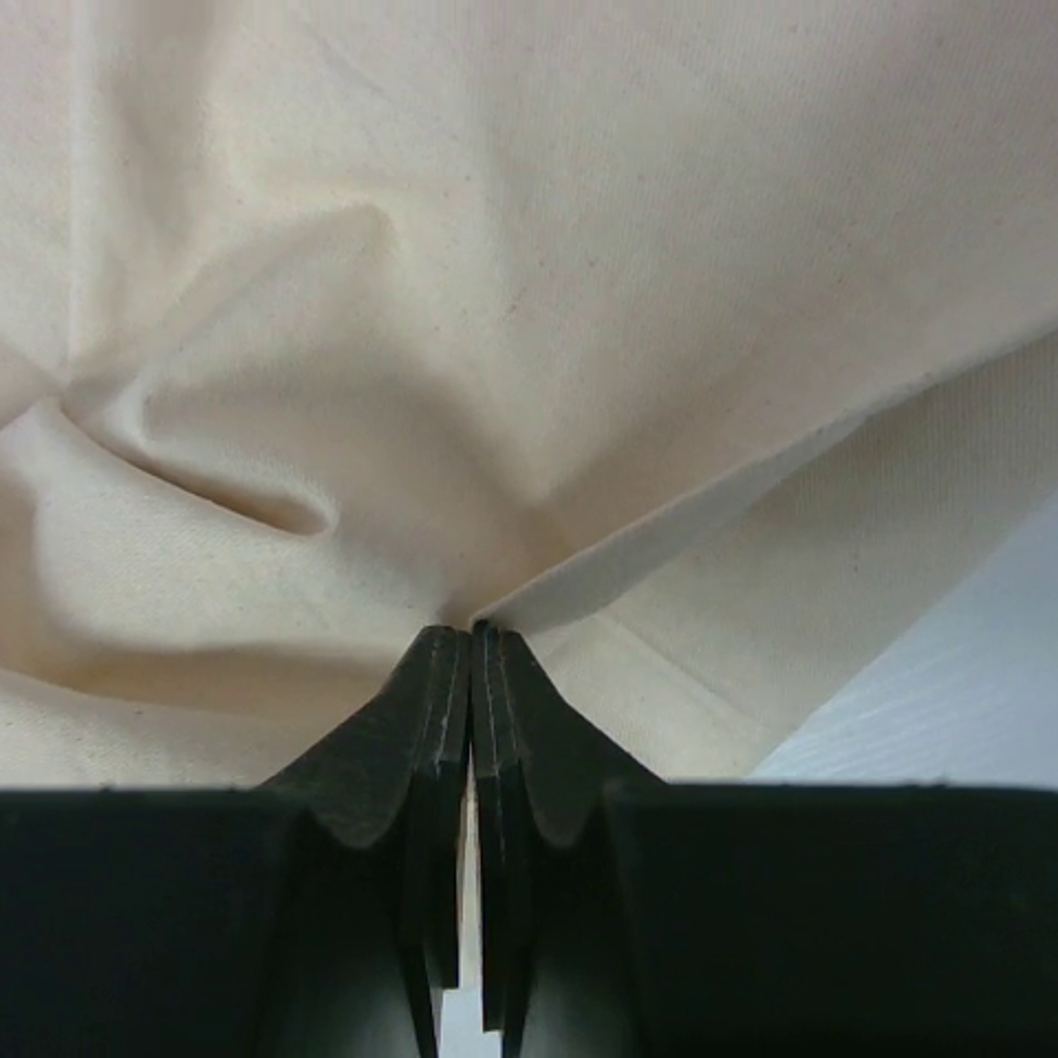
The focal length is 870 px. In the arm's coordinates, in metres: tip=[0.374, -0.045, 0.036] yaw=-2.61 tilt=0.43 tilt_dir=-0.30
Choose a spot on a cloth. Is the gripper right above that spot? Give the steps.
Cloth: pixel (230, 342)
Where the gripper would land: (477, 595)
Gap right in the image ≈ -0.047 m
Gap up in the image ≈ 0.043 m
Image right, in the arm's axes = (cos(yaw), sin(yaw)) = (cos(-2.61), sin(-2.61)) = (-0.862, -0.507)
Image up, in the arm's axes = (-sin(yaw), cos(yaw)) = (0.507, -0.862)
Move = gap right * image right + gap up * image up = -0.047 * (-0.862, -0.507) + 0.043 * (0.507, -0.862) = (0.062, -0.013) m
Target = tip + move = (0.374, -0.045) + (0.062, -0.013) = (0.436, -0.058) m
Distance to move = sqrt(0.062^2 + (-0.013)^2) = 0.063 m
Lined up (within 0.02 m)? 0.063 >= 0.02, so no
